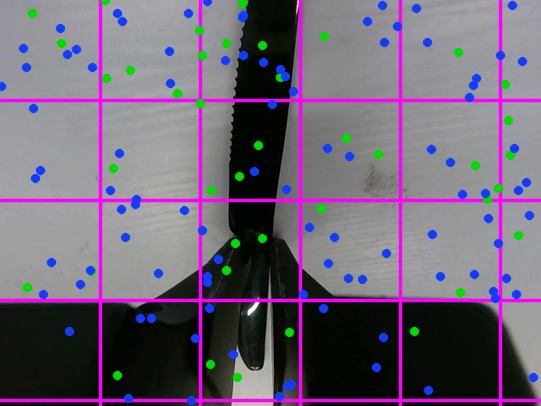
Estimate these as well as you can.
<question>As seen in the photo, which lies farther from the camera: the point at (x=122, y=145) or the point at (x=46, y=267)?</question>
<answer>That would be the point at (x=46, y=267).</answer>
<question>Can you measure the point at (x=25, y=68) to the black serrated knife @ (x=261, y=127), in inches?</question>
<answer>Somewhere around 3.0 inches.</answer>
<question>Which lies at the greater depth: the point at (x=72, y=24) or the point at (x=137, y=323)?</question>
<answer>The more distant is the point at (x=72, y=24).</answer>
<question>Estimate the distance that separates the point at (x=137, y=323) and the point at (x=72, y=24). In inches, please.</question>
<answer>3.9 inches or so.</answer>
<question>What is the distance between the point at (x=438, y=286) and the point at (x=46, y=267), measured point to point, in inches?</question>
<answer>About 7.4 inches, straight-line.</answer>
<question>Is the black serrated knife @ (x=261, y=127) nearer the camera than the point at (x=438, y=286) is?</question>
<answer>yes</answer>
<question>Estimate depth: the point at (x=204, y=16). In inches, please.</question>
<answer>Approximately 3.8 inches.</answer>
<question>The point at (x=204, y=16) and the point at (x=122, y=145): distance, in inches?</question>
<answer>It's about 2.1 inches.</answer>
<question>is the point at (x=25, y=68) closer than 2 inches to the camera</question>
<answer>no</answer>
